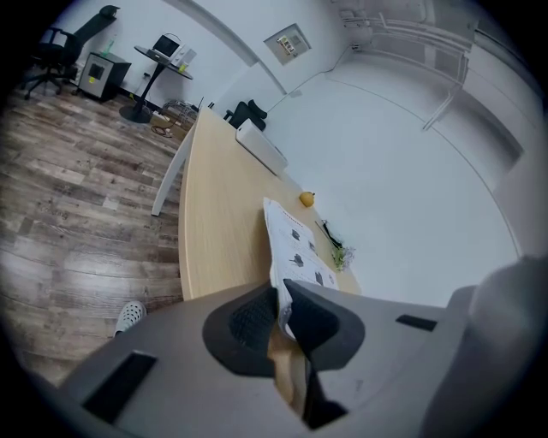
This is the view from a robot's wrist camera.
Tell me which of the spot at (x=229, y=281) and the spot at (x=266, y=99) is more distant from the lens. spot at (x=266, y=99)
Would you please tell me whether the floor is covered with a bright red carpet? No, the floor has a brownish wood-look surface.
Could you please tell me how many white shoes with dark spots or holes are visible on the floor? There is one such shoe visible.
Can you tell if the spot at (x=169, y=131) is closer to the camera than the book at (x=296, y=244)? Write 1 for yes and 0 for no. 0
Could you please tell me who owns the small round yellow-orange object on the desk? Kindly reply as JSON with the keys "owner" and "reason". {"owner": null, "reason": "I'm sorry, but I can't tell who owns it from a photo."}
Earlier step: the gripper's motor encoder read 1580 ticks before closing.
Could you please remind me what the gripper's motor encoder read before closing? The motor encoder read 1580 ticks before closing.
